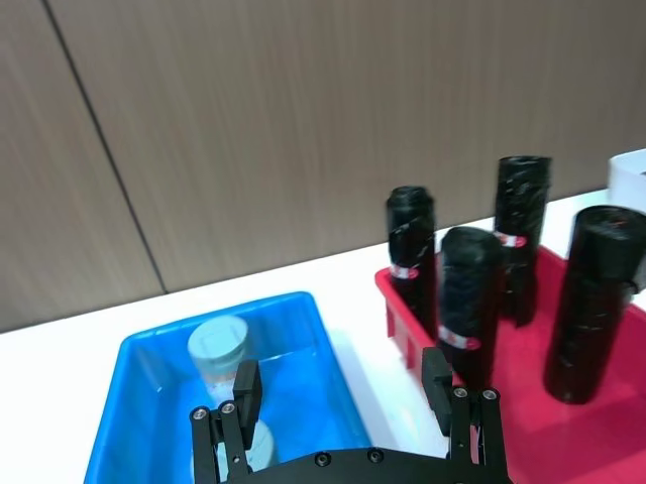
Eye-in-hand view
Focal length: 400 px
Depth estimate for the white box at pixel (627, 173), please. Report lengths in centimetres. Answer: 42.9
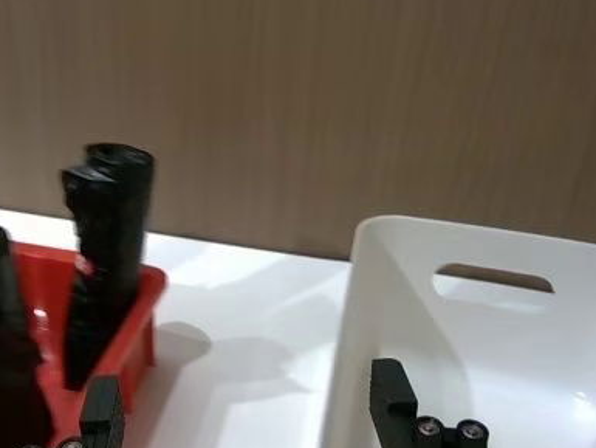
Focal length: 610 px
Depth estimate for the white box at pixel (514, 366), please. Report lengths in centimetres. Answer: 45.6
